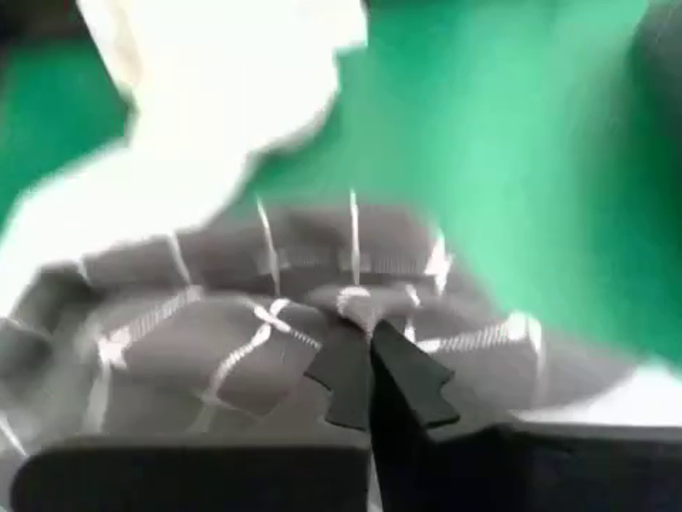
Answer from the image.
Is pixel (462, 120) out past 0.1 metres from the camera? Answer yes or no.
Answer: yes
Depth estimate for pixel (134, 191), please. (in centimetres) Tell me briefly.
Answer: Pixel (134, 191) is at a depth of 25.9 centimetres.
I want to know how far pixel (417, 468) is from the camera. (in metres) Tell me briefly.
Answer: The z-distance from the camera to pixel (417, 468) is 0.066 metres.
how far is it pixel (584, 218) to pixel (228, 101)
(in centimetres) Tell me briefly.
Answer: Taking depth into account, pixel (584, 218) and pixel (228, 101) are 21.2 centimetres apart.
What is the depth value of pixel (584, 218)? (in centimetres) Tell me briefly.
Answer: From the viewpoint of this photo, pixel (584, 218) is 25.7 centimetres away.
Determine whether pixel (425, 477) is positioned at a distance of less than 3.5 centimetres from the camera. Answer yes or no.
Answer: no
